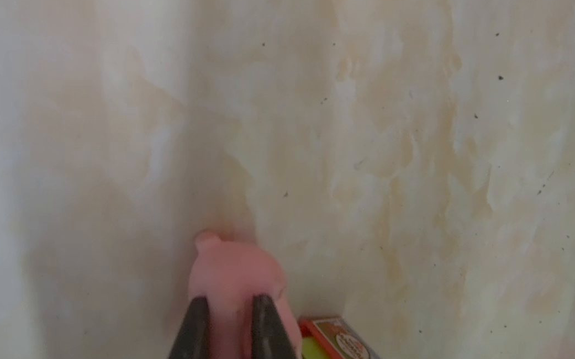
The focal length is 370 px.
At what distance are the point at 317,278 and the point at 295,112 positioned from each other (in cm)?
6.2

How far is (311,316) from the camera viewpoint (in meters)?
0.154

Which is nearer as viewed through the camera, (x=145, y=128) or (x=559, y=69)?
(x=145, y=128)

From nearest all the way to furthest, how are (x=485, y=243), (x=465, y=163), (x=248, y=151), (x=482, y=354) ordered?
(x=248, y=151), (x=465, y=163), (x=485, y=243), (x=482, y=354)

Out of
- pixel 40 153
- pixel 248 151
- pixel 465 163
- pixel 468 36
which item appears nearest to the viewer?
pixel 40 153

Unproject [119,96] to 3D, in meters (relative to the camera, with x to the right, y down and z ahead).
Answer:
(-0.040, -0.018, 0.082)

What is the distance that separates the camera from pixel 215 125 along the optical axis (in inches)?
3.93

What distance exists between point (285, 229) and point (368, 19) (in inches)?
2.70

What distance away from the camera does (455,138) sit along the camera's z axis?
0.531ft

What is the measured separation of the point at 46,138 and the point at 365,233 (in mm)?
116

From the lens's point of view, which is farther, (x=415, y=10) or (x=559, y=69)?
(x=559, y=69)

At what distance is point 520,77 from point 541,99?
2.3 cm

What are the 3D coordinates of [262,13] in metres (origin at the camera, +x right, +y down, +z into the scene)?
(-0.007, -0.042, 0.094)

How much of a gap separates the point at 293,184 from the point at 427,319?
0.115 meters

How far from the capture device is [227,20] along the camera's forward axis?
0.090 m

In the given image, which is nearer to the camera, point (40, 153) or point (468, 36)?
point (40, 153)

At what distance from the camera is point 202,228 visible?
0.364 feet

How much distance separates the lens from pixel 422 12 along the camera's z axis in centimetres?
12.6

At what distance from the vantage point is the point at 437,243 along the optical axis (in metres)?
0.183

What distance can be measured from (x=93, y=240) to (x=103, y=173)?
0.057 feet

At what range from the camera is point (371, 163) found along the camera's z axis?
0.460 feet

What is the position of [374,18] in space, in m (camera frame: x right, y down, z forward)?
(0.027, -0.048, 0.116)

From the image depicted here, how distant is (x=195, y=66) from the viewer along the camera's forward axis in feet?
0.294
